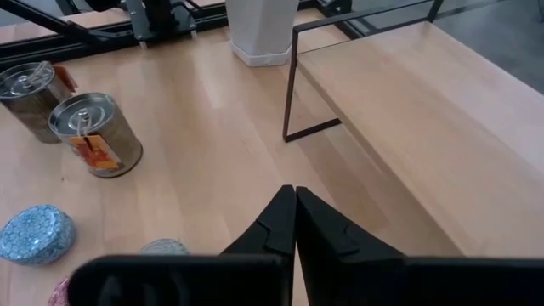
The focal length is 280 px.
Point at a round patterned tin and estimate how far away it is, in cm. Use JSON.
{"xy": [38, 233], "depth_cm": 29.3}
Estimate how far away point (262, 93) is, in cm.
48.7
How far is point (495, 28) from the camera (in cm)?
226.2
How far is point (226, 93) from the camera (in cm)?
48.5
